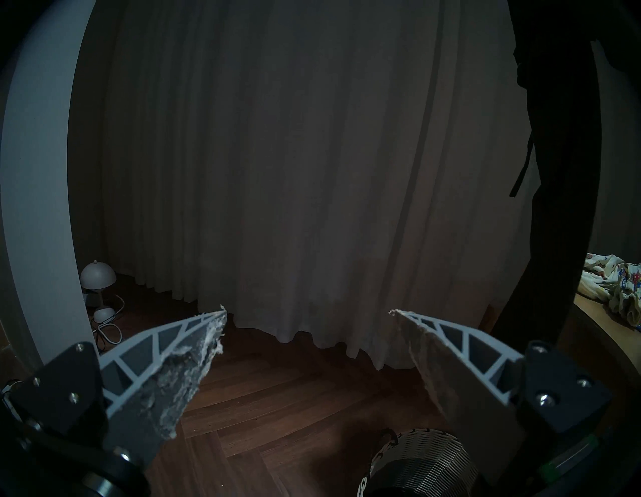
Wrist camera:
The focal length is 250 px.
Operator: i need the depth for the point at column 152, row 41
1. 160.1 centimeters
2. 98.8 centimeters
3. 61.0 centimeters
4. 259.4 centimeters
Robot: 2
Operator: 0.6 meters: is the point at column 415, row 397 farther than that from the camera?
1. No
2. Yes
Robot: 2
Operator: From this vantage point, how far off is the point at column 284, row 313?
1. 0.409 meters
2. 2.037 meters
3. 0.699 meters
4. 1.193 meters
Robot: 4
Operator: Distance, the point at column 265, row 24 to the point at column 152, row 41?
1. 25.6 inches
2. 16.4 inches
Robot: 1
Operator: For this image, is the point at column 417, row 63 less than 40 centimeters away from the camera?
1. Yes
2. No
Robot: 2
